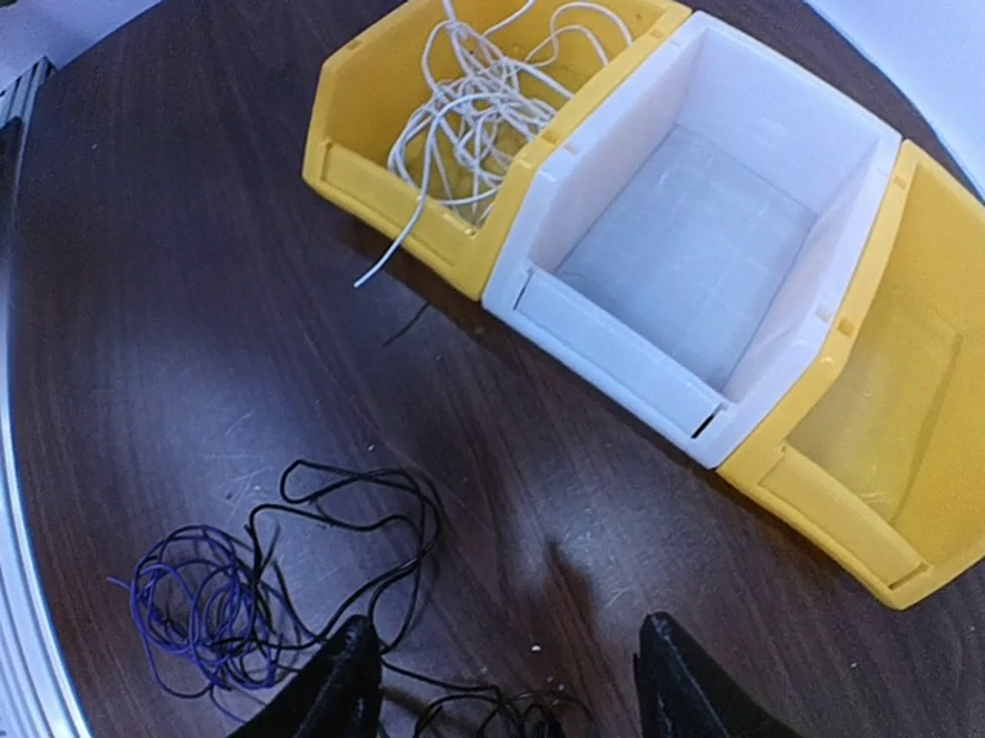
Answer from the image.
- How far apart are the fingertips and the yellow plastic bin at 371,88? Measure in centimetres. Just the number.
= 24.8
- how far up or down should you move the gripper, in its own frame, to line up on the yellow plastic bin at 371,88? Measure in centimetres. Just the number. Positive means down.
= -12.1
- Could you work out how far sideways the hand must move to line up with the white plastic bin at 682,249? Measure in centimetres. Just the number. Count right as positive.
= 9.1
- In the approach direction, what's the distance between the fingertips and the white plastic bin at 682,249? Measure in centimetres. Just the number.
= 19.3
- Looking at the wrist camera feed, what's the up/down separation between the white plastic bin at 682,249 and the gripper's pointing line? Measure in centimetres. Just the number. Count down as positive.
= -4.0
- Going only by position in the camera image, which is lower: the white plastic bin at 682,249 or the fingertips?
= the fingertips
